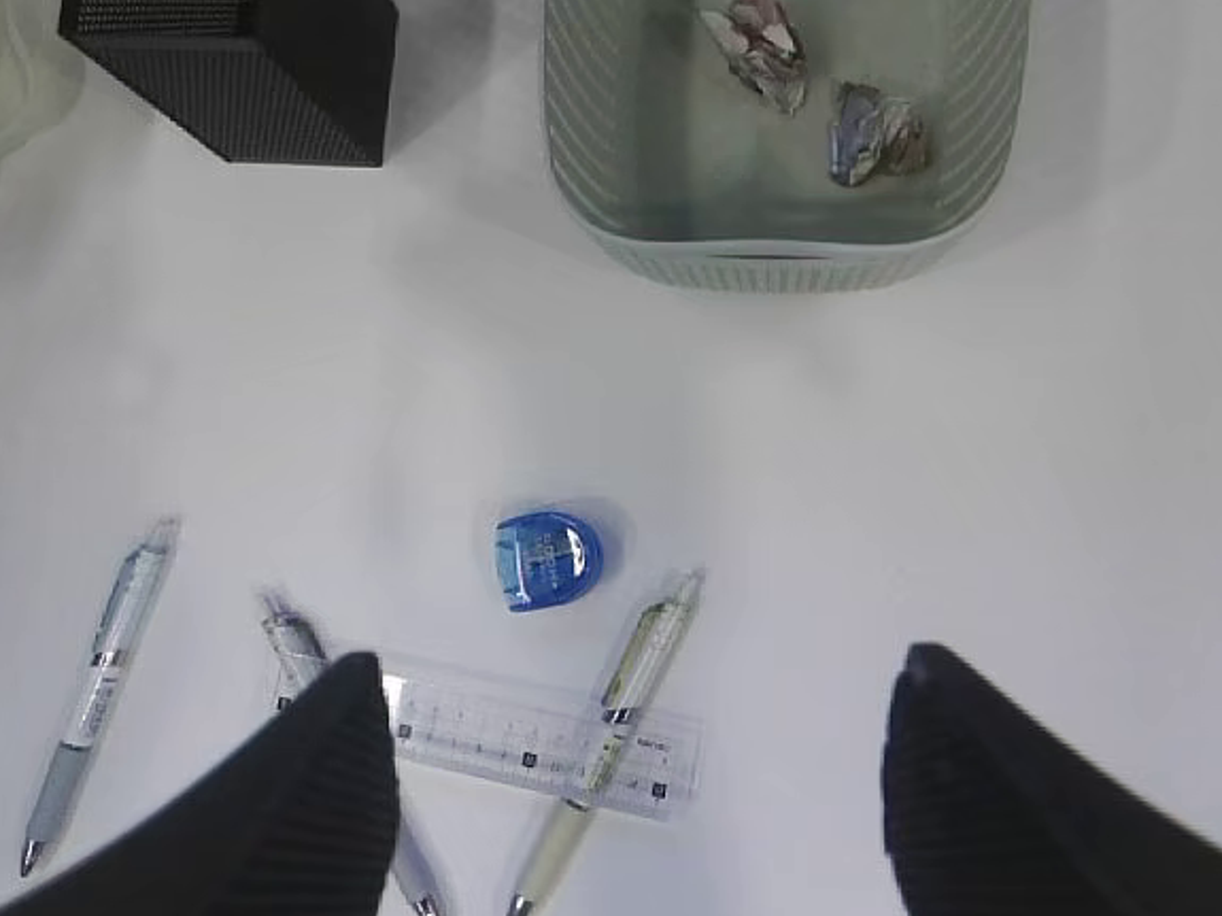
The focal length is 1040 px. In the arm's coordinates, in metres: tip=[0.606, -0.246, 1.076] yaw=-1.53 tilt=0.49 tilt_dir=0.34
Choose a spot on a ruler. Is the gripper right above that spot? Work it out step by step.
Ruler: pixel (460, 721)
Where the gripper would land: (734, 550)
Offset right in the picture ≈ -0.108 m
Offset up in the picture ≈ -0.066 m
Picture right, in the arm's axes = (cos(yaw), sin(yaw)) = (cos(-1.53), sin(-1.53)) = (0.041, -0.999)
Picture up, in the arm's axes = (-sin(yaw), cos(yaw)) = (0.999, 0.041)
Move = offset right × picture right + offset up × picture up = -0.108 × (0.041, -0.999) + (-0.066) × (0.999, 0.041) = (-0.070, 0.105) m
Goal = tip + move = (0.606, -0.246) + (-0.070, 0.105) = (0.536, -0.141) m
Length of the move = √((-0.070)² + 0.105²) = 0.126 m
Lined up (within 0.02 m)? 0.126 ≥ 0.02, so no
